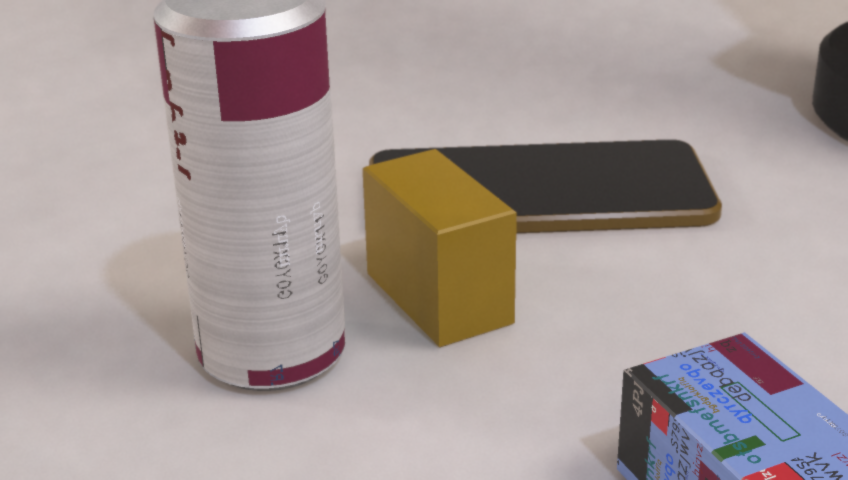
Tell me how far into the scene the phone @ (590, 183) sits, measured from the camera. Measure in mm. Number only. 564
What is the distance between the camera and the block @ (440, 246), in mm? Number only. 451
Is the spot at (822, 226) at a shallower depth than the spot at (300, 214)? Nope.
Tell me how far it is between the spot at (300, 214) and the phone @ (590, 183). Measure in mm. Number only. 183
